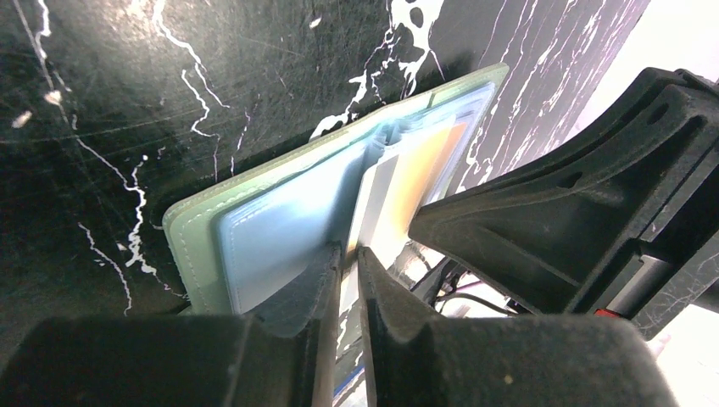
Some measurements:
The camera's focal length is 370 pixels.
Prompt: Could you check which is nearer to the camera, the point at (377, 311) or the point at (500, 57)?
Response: point at (377, 311)

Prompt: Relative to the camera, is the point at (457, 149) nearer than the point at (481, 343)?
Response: No

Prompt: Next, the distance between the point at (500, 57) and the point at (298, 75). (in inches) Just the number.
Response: 5.2

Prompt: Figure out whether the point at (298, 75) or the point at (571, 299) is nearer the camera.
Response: point at (298, 75)

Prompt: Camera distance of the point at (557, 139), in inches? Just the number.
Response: 19.5

